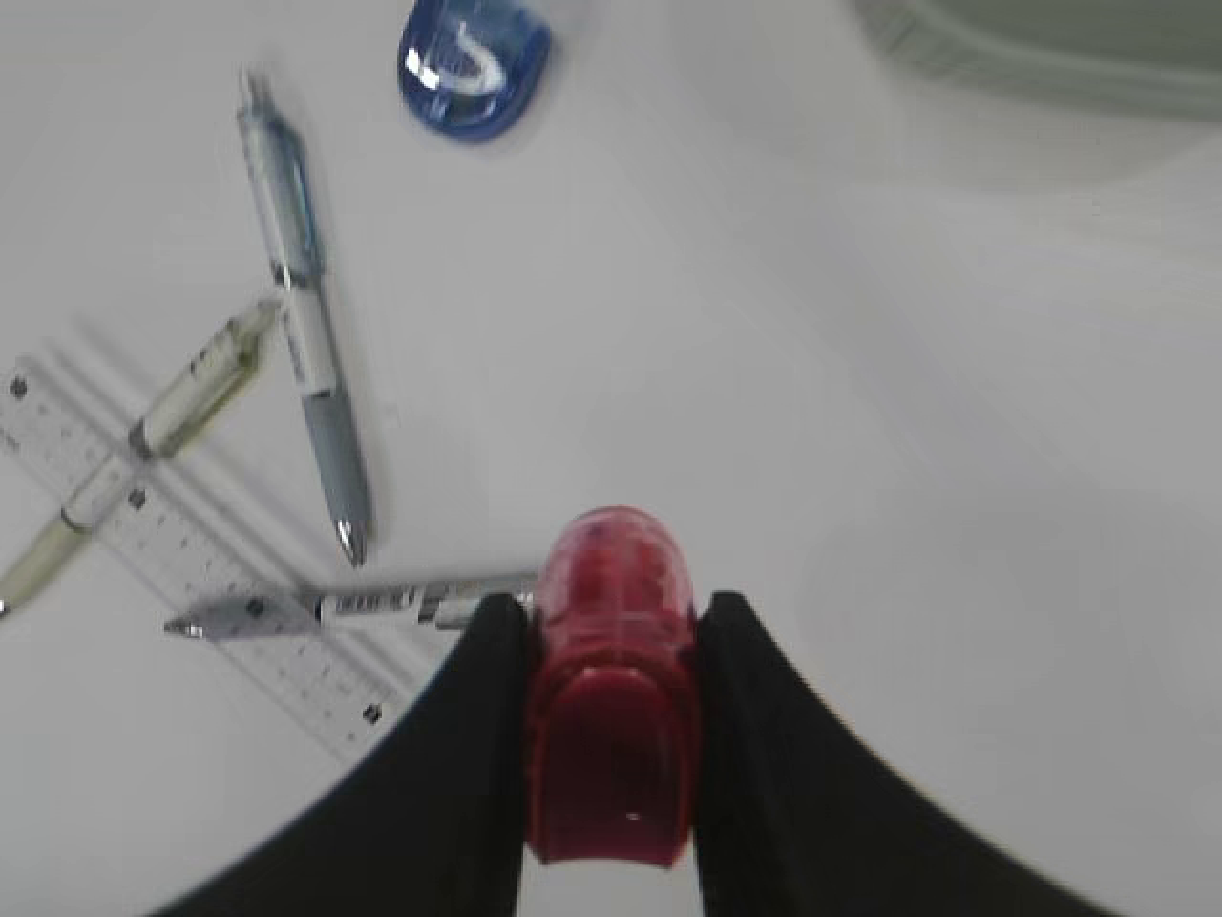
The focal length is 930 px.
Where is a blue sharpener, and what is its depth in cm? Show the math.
Pixel: (474, 63)
Edge pixels: (398, 71), (543, 71)
Size in the image = 543 − 398 = 145 px
Physical size ≈ 4.0 cm
Distance from the camera = focal length × physical size / size in the image = 930 × 4.0 / 145 = 25.7 cm
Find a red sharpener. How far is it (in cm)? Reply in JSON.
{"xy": [608, 767], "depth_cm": 9.7}
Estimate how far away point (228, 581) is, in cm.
30.2
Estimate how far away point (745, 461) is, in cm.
28.7
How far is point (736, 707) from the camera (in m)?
0.089
